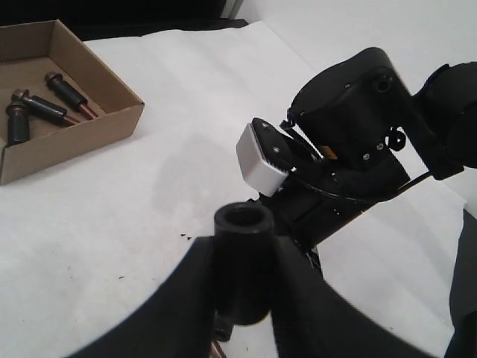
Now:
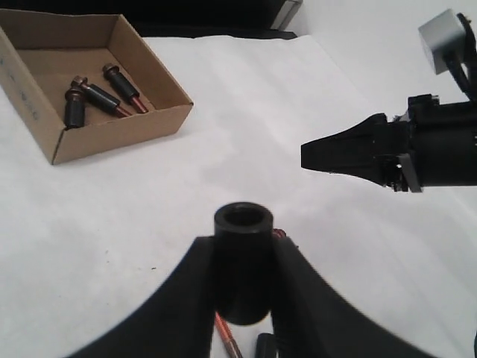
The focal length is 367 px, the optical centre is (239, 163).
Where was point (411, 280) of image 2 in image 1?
[380, 249]
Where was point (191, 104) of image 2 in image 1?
[142, 104]
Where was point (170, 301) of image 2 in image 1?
on the gripper
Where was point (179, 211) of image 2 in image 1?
[143, 215]
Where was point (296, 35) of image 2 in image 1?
[247, 22]
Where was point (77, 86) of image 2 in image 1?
[18, 99]
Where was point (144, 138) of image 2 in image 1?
[97, 145]
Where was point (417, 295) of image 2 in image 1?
[387, 263]
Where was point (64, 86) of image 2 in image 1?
[5, 102]
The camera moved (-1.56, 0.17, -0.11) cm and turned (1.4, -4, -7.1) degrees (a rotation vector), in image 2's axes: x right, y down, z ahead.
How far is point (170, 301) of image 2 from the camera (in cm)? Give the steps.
In image 1: it moves with the camera, so can't triangulate
Depth ≈ 7.9 cm
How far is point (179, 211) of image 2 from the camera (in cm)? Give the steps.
In image 1: (143, 215)
Lens distortion: small
Without the rotation = (143, 215) rotated by (-1.4, 4, 7.1) degrees = (163, 213)
Shift in x = 163 - 179 = -16 px
Pixels from centre = 163 - 239 = -76 px
Depth = (focal length · move right - pixels from centre · move ahead) / shift = (367 · (-1.56) - (-76) · (-0.11)) / (-16) = (-572.52 - 8.36) / (-16) = -580.88 / (-16) = 36.3 cm
